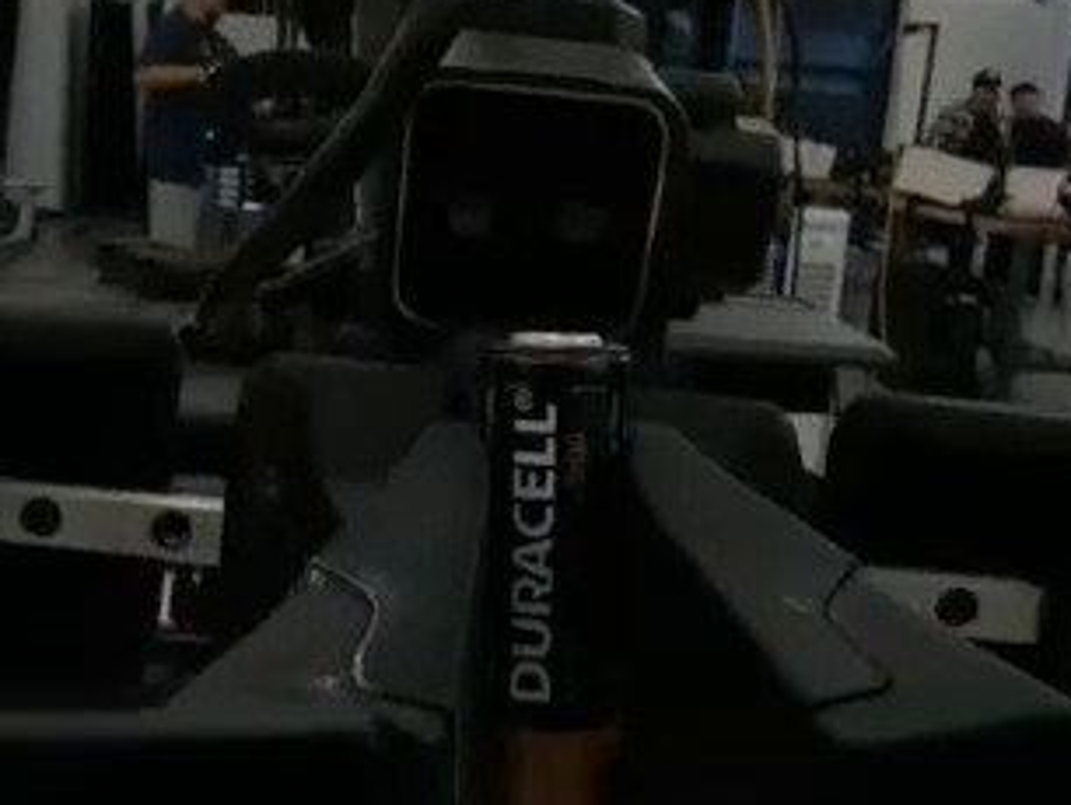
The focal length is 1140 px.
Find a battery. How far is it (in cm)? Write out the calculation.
Pixel: (554, 376)
Edges: (558, 334), (558, 729)
Size in pixels = 729 − 334 = 395 px
Actual size ≈ 3.3 cm
Distance = focal length × actual size ÷ size in pixels = 1140 × 3.3 ÷ 395 = 9.5 cm
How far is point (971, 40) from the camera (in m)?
5.121
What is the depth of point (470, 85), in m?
0.185
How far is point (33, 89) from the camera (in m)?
5.186
